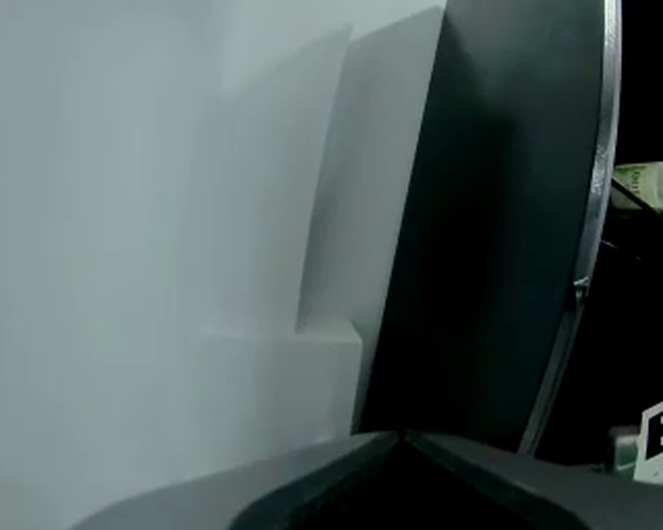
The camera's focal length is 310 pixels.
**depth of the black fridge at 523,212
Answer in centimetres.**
27.8 cm.

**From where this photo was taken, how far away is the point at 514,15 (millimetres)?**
304 mm.

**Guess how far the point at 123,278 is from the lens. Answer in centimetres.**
38.6 cm.

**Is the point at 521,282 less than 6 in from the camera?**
No.

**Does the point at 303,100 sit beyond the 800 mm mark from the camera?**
No.

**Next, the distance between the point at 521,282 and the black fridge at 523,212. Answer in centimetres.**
7.4 cm.

